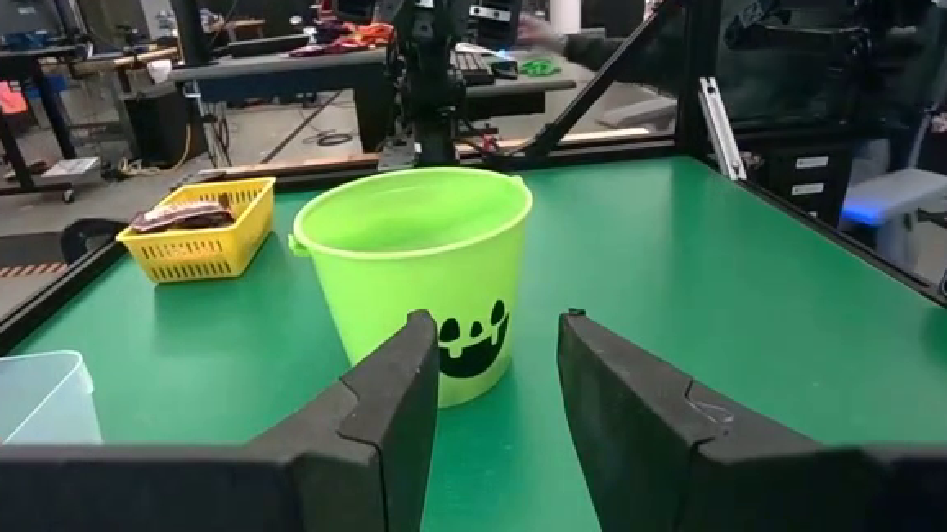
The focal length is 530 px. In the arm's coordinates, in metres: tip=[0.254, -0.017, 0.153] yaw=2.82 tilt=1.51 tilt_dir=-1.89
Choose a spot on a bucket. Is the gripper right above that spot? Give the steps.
Bucket: at (411, 275)
Spot straight below the gripper: below the picture
Error right in the picture ~ -0.036 m
Error up in the picture ~ 0.153 m
Picture right, in the arm's axes = (cos(yaw), sin(yaw)) = (cos(2.82), sin(2.82)) = (-0.949, 0.316)
Picture up, in the arm's axes = (-sin(yaw), cos(yaw)) = (-0.316, -0.949)
Move = error right * picture right + error up * picture up = -0.036 * (-0.949, 0.316) + 0.153 * (-0.316, -0.949) = (-0.014, -0.157) m
Goal = tip + move = (0.254, -0.017) + (-0.014, -0.157) = (0.240, -0.174) m
Distance to move = sqrt((-0.014)**2 + (-0.157)**2) = 0.158 m
Lined up (within 0.02 m)? 0.158 >= 0.02, so no
